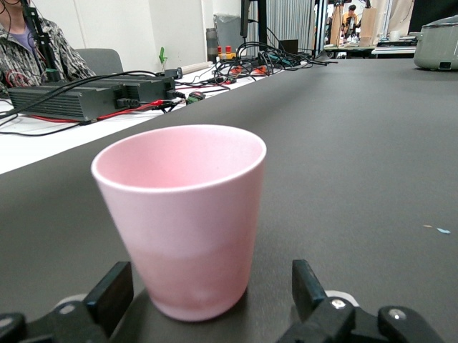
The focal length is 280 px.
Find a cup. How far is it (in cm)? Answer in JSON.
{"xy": [193, 226], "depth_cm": 10.2}
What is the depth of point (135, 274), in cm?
16.9
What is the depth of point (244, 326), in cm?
13.5
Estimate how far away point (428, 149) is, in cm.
32.3
